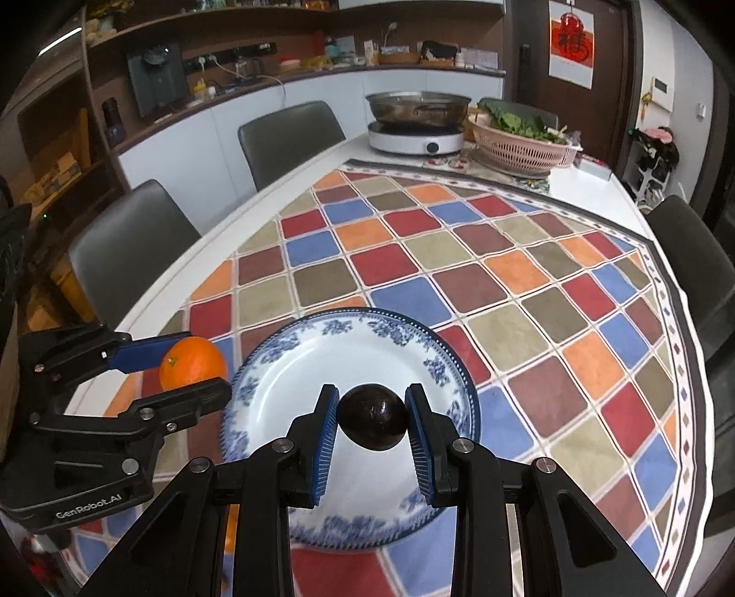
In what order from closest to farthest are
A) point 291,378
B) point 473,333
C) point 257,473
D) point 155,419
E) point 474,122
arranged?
1. point 257,473
2. point 155,419
3. point 291,378
4. point 473,333
5. point 474,122

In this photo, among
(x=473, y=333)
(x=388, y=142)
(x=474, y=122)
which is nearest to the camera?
(x=473, y=333)

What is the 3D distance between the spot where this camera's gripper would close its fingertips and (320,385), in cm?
12.7

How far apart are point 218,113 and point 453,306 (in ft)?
3.548

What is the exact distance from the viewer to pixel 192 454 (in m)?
0.206

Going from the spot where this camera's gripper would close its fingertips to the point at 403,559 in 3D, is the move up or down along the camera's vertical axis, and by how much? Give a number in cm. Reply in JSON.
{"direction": "down", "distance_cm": 14.0}

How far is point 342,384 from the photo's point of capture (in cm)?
24.4

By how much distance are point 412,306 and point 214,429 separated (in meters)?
0.238

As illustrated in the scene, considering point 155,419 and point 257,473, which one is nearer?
point 257,473

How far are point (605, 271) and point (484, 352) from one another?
269 millimetres

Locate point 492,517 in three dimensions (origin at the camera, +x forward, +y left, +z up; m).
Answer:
(0.047, -0.027, -0.045)

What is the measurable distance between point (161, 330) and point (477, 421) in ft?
1.273

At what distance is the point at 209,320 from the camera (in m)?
0.312

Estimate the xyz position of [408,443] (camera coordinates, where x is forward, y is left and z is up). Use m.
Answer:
(0.206, -0.029, -0.099)

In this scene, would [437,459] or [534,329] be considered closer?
[437,459]

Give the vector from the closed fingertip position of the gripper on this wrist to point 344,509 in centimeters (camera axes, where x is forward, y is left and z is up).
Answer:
(4.4, 2.1, -10.5)

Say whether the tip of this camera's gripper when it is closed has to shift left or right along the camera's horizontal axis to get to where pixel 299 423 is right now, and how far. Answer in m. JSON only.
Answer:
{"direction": "left", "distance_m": 0.026}

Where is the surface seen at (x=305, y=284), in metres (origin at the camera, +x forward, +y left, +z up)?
(0.336, 0.081, 0.039)

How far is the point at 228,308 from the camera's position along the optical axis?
32.2 cm

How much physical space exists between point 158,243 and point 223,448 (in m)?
0.708

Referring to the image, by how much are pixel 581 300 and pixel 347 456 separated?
322 millimetres

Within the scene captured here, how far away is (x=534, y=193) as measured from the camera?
469 millimetres

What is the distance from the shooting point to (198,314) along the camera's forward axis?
32.0 centimetres

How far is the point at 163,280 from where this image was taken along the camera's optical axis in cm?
37.8

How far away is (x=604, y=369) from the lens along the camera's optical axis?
0.224 metres

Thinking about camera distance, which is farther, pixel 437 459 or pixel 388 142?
pixel 388 142

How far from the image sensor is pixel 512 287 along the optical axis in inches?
12.05
